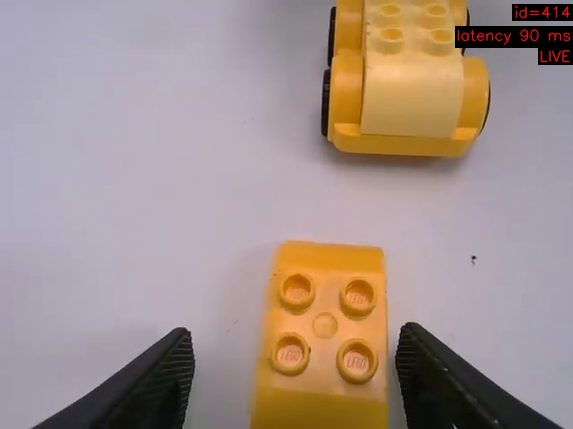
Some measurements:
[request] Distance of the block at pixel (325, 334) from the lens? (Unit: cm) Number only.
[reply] 8.8
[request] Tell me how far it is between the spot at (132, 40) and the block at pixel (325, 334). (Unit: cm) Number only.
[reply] 20.5
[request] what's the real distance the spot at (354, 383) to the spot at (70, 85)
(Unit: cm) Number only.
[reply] 20.1
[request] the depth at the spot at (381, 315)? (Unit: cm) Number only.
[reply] 8.9
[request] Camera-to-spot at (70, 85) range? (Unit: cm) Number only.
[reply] 18.4
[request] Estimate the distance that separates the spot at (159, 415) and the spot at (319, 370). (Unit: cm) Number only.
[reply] 3.7
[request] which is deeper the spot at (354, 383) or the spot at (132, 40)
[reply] spot at (132, 40)
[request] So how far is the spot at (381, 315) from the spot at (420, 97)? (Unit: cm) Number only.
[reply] 7.3
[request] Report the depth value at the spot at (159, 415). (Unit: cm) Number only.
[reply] 7.7
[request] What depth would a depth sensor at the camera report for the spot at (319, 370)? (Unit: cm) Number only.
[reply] 8.3
